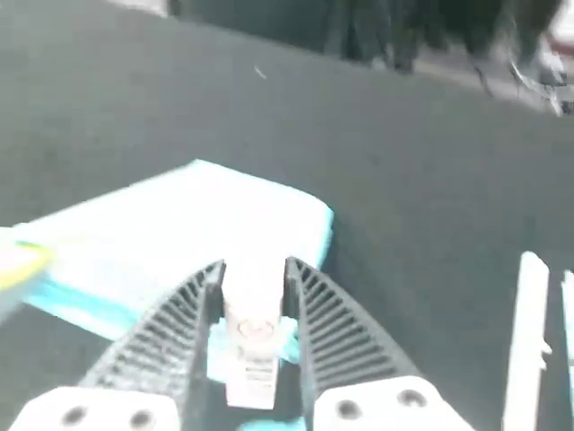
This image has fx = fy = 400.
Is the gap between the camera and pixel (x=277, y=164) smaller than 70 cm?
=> yes
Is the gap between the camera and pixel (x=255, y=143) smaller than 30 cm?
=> no
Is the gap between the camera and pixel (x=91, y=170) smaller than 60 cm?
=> yes
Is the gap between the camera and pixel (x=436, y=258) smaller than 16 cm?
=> no
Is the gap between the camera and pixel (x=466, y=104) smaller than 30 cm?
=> no
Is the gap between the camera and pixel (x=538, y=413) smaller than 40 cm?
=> yes
